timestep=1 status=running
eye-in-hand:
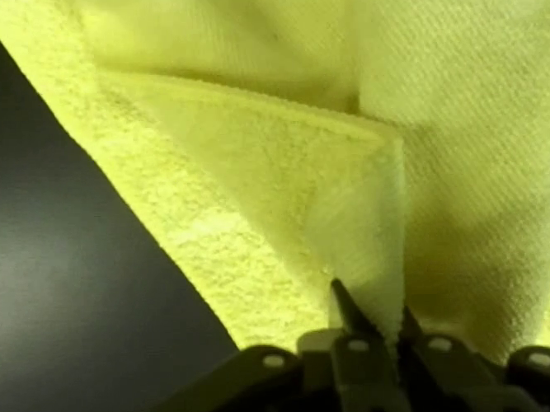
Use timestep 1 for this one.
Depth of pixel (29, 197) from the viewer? 23.3 centimeters
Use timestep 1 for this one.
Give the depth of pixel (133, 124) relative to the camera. 19.8 centimeters
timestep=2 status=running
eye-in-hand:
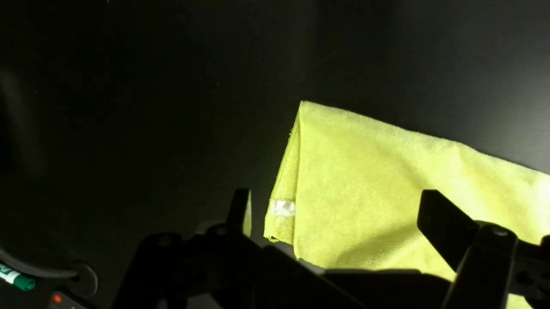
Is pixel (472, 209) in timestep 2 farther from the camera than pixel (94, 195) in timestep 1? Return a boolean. true
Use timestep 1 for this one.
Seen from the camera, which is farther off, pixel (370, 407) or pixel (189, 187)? pixel (189, 187)
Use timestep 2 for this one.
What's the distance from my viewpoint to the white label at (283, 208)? 36.5 centimeters
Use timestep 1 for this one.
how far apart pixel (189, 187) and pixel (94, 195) 5.2 centimeters
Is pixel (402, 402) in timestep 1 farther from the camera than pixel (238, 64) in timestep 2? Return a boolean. false
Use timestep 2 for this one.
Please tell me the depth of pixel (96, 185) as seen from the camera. 44.0 centimeters
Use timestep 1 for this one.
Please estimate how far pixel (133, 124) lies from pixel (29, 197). 6.4 centimeters
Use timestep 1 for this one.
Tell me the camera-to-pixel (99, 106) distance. 19.8 centimeters
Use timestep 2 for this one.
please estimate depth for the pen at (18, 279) 51.5 centimeters
